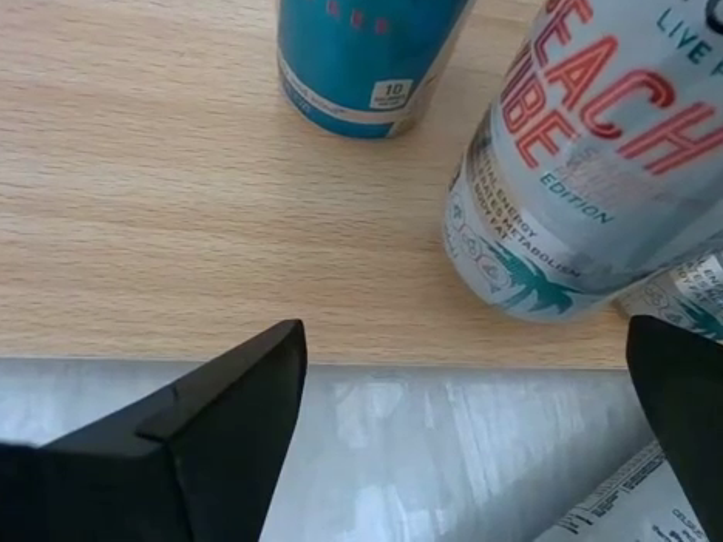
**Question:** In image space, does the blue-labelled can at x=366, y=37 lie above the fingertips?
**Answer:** Yes

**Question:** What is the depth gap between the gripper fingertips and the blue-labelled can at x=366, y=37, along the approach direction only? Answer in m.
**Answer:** 0.036 m

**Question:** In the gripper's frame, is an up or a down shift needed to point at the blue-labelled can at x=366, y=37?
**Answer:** Up

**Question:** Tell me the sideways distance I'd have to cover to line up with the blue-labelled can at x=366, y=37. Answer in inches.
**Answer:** 0.9 in to the left

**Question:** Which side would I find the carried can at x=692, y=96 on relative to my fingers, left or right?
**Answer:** Right

